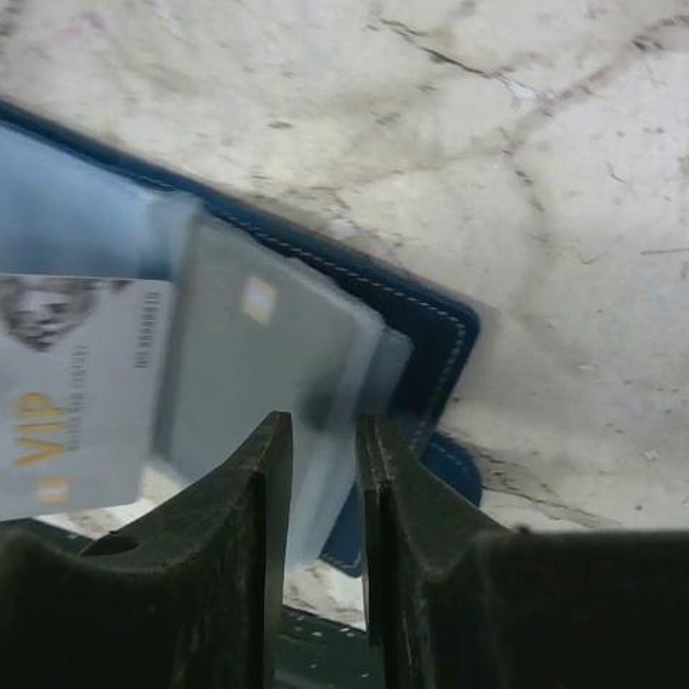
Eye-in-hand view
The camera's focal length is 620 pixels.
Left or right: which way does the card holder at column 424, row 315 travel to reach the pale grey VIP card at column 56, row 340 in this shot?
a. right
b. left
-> b.
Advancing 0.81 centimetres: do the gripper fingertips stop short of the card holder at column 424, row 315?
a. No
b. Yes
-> b.
